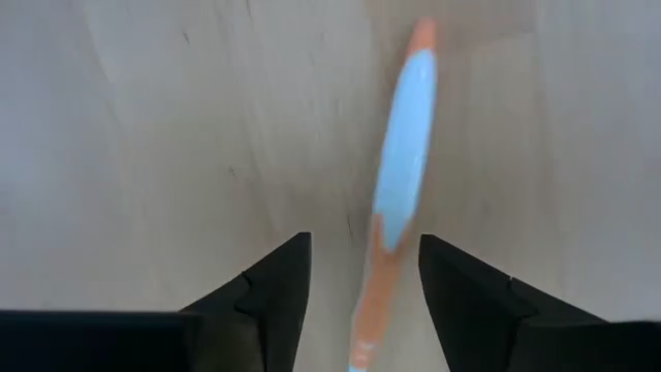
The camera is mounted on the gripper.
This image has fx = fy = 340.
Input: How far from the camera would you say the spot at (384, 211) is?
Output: 11.5 cm
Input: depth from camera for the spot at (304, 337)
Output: 13.4 cm
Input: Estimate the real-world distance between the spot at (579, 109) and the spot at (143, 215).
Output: 16.0 cm
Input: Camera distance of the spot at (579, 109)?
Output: 10.5 cm
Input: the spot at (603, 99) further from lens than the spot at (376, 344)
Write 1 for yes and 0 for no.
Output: 0
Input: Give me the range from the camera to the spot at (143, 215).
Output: 13.2 cm
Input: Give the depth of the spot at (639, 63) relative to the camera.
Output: 10.0 cm
